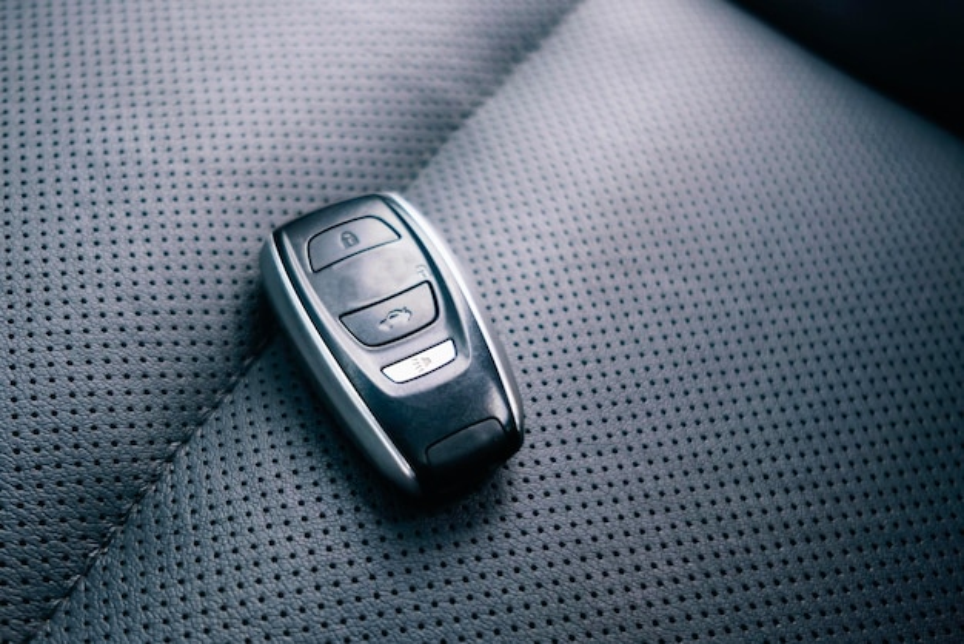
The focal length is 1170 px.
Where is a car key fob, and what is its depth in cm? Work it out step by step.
Location: (396, 342)
Opposite edges: (313, 213), (479, 475)
Apparent size = √((479 - 313)² + (475 - 213)²) = 310 px
Physical size ≈ 7.1 cm
Depth = focal length × physical size / apparent size = 1170 × 7.1 / 310 = 26.8 cm
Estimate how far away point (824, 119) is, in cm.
33.2
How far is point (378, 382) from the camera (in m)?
0.261
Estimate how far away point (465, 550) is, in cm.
26.1
